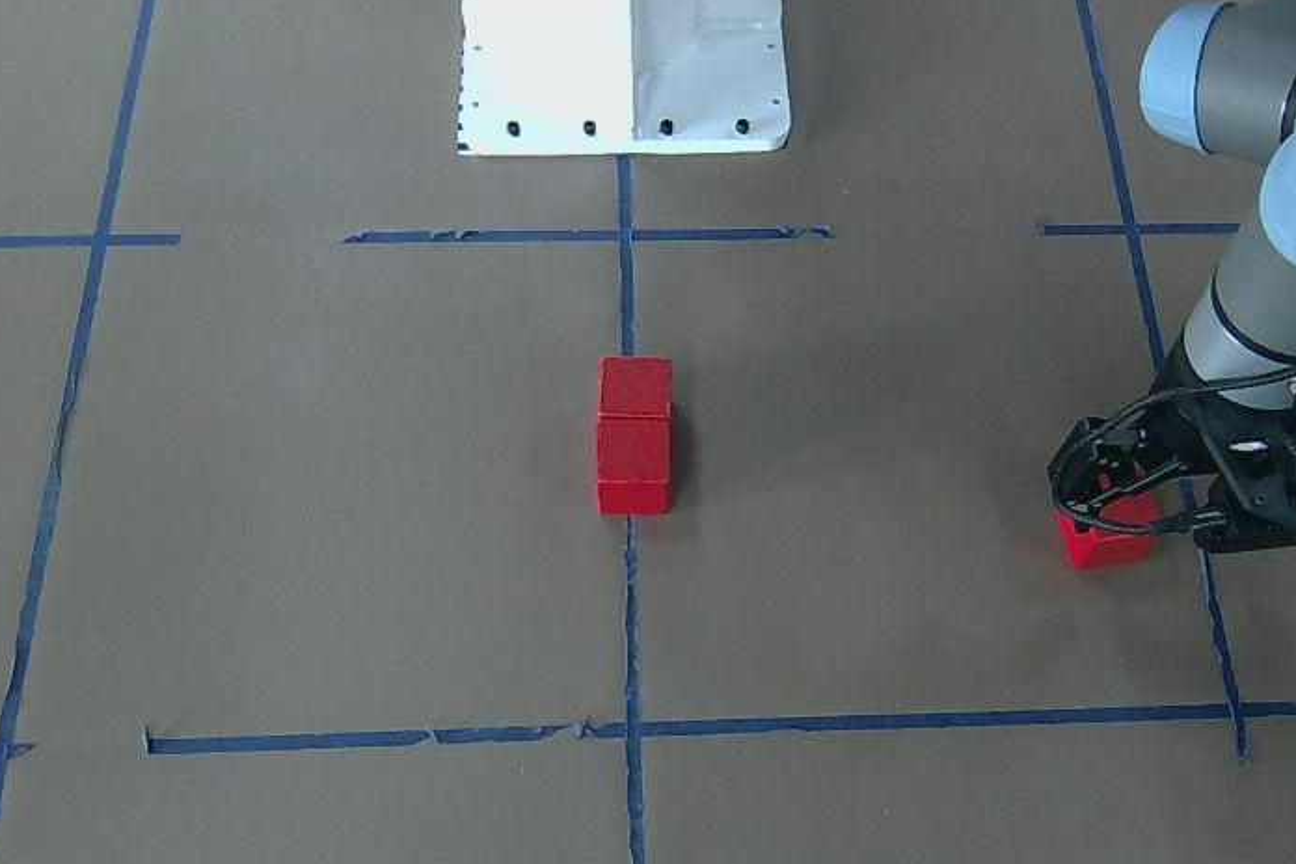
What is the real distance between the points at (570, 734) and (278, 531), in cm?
25.1
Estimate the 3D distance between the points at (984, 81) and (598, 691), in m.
0.620
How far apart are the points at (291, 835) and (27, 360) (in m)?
0.413
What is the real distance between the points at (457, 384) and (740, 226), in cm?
25.8
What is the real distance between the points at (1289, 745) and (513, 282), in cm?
64.2
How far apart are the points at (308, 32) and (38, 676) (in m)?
0.575
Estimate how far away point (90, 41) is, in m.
1.057
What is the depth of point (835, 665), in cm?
85.6
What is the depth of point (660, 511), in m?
0.893
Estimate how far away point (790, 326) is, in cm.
97.1
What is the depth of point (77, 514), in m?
0.881
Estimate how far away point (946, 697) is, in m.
0.851
